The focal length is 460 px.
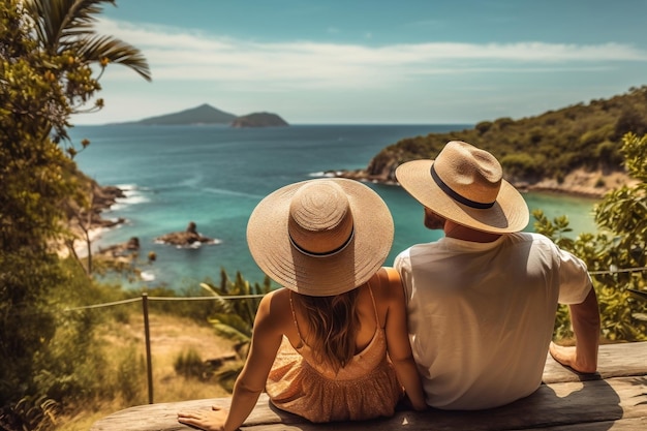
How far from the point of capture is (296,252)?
142 centimetres

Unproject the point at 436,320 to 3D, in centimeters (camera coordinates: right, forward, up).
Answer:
(37, 154, -35)

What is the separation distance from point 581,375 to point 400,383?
31.7 inches

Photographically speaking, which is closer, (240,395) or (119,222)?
(240,395)

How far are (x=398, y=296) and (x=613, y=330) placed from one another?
274cm

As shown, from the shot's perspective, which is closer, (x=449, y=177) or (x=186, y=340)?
(x=449, y=177)

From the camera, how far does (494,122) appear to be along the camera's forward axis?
39.9 metres

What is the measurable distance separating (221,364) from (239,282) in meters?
1.53

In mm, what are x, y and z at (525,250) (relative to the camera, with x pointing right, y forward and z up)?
(664, 1528, -116)

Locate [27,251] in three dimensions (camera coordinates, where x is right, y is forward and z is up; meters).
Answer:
(-2.65, 4.16, -0.32)

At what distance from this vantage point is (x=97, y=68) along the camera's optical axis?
479cm

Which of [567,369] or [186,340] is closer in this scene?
[567,369]

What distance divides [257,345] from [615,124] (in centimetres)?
3896

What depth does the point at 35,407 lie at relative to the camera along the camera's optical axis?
3.86 meters

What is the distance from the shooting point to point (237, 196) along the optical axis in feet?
175

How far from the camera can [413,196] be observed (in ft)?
5.03

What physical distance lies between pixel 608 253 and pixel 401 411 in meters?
3.03

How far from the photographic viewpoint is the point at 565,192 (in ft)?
114

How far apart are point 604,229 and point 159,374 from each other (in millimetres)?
6091

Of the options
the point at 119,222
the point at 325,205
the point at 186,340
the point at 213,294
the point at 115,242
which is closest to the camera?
the point at 325,205

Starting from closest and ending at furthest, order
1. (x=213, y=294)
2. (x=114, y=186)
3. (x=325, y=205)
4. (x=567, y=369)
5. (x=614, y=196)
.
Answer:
(x=325, y=205) → (x=567, y=369) → (x=614, y=196) → (x=213, y=294) → (x=114, y=186)

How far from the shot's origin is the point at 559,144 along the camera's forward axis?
35.8 metres

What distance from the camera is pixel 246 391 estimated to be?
1.59m
